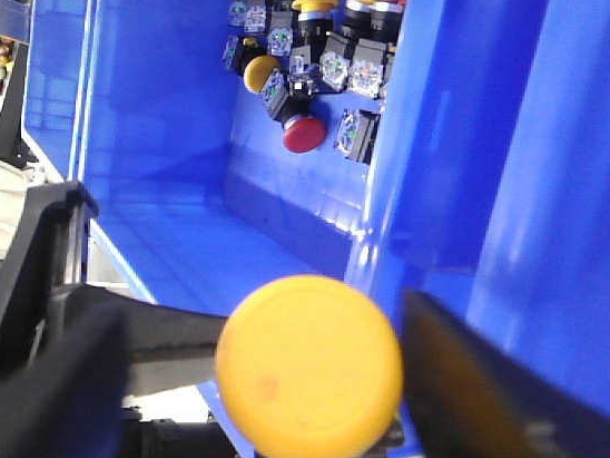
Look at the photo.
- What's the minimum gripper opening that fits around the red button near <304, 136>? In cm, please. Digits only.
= 3.6
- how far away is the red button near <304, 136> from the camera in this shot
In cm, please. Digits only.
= 46.2
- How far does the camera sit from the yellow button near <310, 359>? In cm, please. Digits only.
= 9.5
